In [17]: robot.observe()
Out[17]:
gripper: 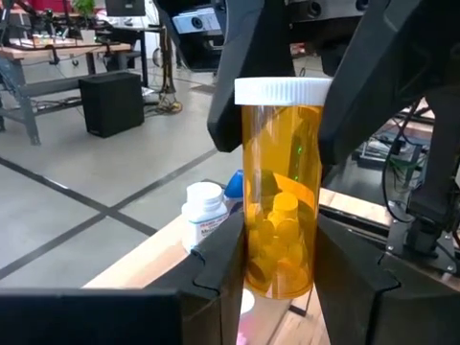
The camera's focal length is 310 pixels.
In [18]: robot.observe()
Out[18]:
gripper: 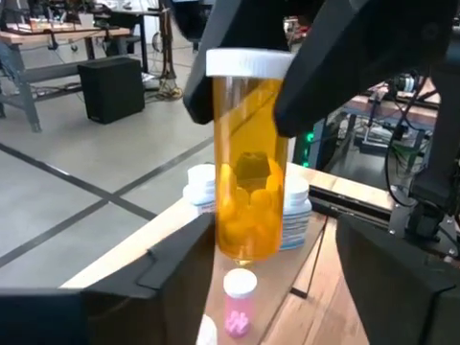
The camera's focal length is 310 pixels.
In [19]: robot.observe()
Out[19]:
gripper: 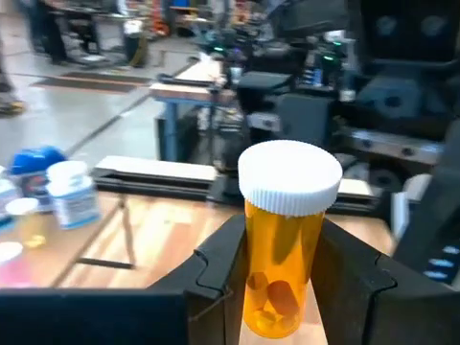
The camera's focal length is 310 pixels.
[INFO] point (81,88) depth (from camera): 15 feet.
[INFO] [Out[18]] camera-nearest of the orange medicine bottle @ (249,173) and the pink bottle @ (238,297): The orange medicine bottle.
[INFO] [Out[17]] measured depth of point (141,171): 9 feet.
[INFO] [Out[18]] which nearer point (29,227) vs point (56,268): Point (56,268).
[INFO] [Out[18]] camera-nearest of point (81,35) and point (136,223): Point (136,223).
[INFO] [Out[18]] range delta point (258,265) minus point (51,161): -7 feet.
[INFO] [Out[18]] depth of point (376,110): 5 feet.
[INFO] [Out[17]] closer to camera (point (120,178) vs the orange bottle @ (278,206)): The orange bottle @ (278,206).
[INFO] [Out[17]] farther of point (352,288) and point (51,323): Point (352,288).
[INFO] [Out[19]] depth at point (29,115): 12 feet.
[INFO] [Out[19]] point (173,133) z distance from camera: 6 feet.
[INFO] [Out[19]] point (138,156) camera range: 9 feet.
